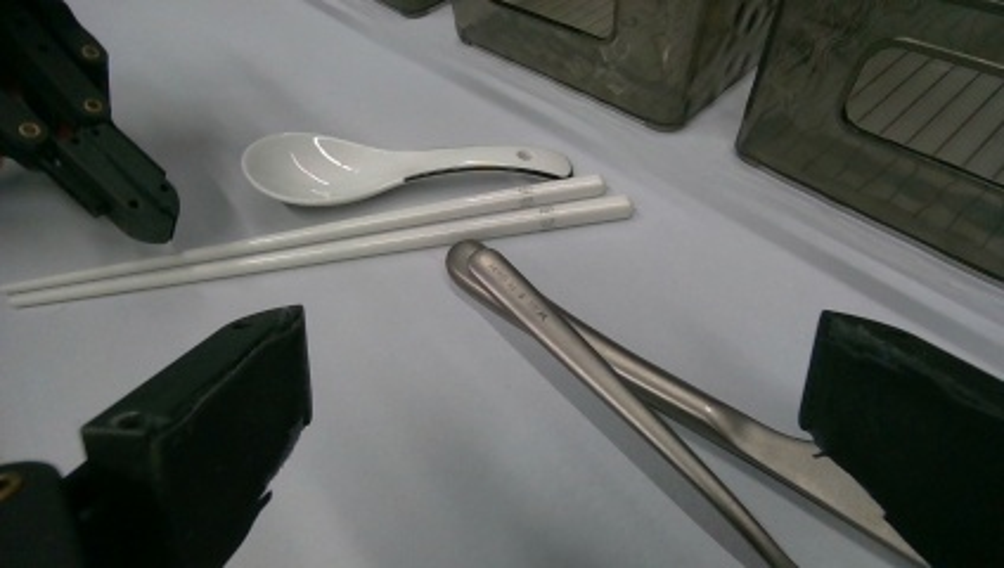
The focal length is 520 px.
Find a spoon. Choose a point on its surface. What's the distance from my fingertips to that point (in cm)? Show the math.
Where the fingertips would meet: at (541, 314), depth ≈ 11.2 cm
Spoon: at (316, 171), depth ≈ 23.5 cm
Ahead = object depth − fingertip depth = 23.5 − 11.2 = 12.3 cm
Right of the fingertips ≈ -9.3 cm
Down from the fingertips ≈ -5.8 cm
Distance = √(ahead² + right² + down²) = √(12.3² + (-9.3)² + (-5.8)²) = 16.5 cm
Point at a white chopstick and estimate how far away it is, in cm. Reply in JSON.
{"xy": [562, 216], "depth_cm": 19.9}
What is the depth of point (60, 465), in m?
0.16
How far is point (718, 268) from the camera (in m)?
0.18
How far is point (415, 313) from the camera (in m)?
0.18
